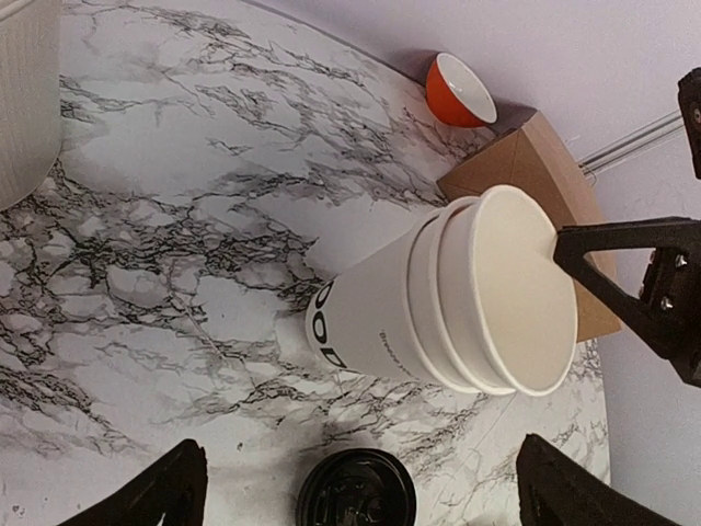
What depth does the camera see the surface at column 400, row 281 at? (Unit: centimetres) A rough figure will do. around 15 cm
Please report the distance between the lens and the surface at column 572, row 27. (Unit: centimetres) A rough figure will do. around 39 cm
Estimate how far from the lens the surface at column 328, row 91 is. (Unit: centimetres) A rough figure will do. around 35 cm
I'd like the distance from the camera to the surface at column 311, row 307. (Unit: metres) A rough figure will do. around 0.24 m
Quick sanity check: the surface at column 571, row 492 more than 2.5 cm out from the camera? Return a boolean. true
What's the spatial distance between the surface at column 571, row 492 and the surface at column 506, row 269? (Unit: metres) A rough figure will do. around 0.13 m
